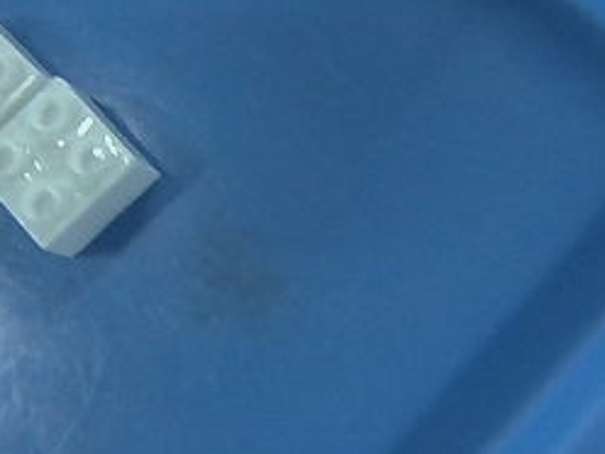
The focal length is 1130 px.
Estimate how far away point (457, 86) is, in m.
0.29
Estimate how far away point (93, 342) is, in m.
0.29
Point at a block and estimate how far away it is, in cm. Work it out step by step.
Position in the image: (57, 164)
Endpoints: (11, 117), (111, 221)
Size in the image = sqrt((111 - 11)**2 + (221 - 117)**2) = 144 px
Real size ~ 3.6 cm
Depth = focal length * real size / size in the image = 1130 * 3.6 / 144 = 28.2 cm
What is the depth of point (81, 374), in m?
0.29
